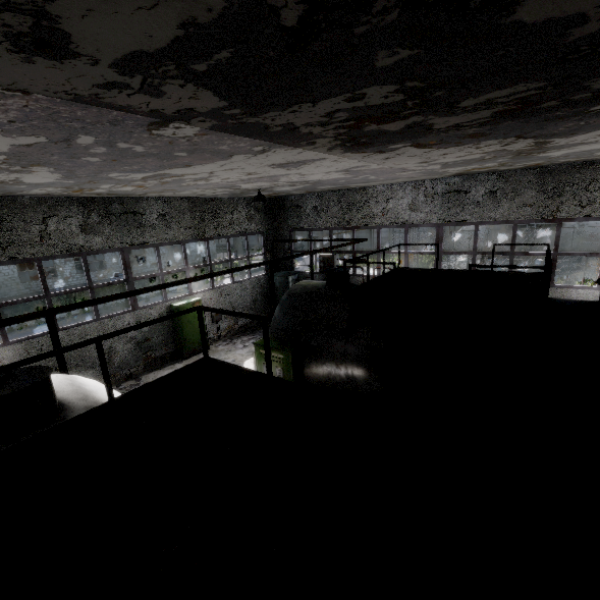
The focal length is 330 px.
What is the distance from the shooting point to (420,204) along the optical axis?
46.9 ft

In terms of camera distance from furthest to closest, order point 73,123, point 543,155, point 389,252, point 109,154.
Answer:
1. point 389,252
2. point 543,155
3. point 109,154
4. point 73,123

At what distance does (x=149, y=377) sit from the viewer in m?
12.8

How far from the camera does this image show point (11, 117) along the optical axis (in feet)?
10.3

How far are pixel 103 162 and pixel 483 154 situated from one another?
26.7 feet

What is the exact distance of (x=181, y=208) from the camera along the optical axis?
549 inches

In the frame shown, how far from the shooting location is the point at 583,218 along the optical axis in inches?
452

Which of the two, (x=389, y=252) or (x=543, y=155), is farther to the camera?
(x=389, y=252)

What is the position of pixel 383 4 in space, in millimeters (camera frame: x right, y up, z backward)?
(469, 1667, -1874)

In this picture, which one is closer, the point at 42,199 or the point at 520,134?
the point at 520,134

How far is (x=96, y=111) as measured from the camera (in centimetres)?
316

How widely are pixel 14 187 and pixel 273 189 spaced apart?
8.48 metres

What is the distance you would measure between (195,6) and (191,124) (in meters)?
2.25

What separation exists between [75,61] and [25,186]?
25.0 ft

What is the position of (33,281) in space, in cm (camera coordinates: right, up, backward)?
(-2403, 163, -2868)

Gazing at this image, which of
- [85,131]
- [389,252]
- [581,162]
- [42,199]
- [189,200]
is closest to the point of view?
[85,131]

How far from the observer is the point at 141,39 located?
79.1 inches

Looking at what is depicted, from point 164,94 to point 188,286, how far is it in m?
12.5

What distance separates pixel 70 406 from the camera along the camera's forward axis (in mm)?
3943

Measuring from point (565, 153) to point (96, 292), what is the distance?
114 feet

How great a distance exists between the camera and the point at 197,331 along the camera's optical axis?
1463 cm

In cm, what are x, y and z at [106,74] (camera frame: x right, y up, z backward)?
(-146, 169, -243)

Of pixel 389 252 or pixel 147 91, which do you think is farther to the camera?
pixel 389 252
